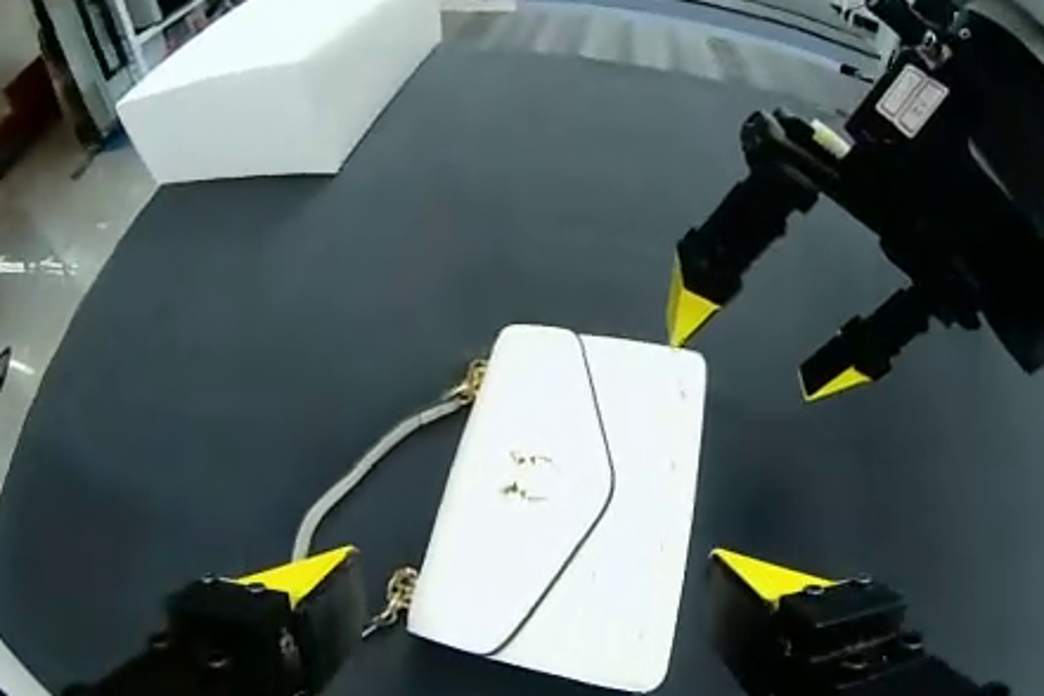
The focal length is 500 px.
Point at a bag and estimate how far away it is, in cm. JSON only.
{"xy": [571, 500], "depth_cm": 25.3}
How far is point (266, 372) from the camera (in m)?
0.36
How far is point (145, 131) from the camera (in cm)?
41.9
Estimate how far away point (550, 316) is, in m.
0.38
